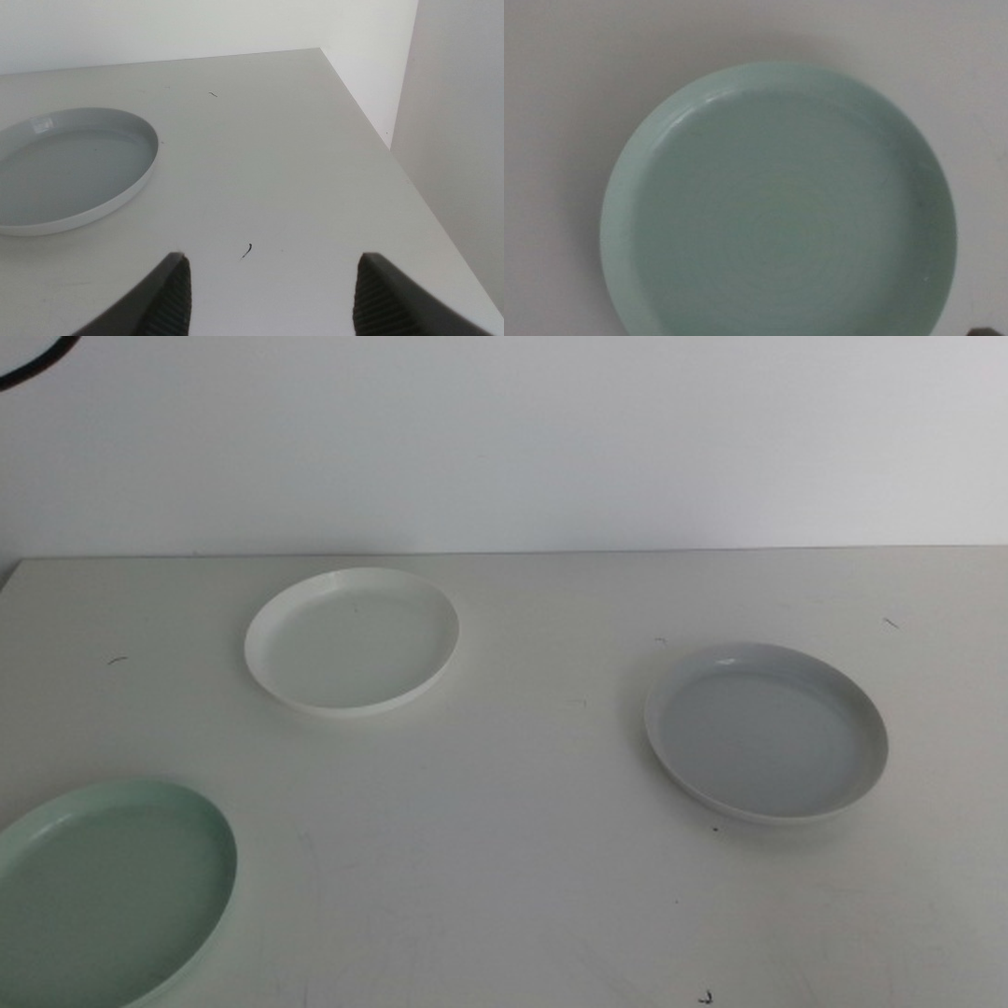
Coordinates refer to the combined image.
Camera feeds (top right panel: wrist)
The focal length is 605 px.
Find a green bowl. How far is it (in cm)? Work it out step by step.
Pixel: (780, 236)
Opposite edges: (601, 238), (955, 238)
Size in the image = 955 − 601 = 354 px
Real size ≈ 18.8 cm
Depth = focal length × real size ÷ size in the image = 605 × 18.8 ÷ 354 = 32.1 cm
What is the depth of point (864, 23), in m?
0.35
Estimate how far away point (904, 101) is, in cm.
34.3
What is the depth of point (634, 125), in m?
0.34
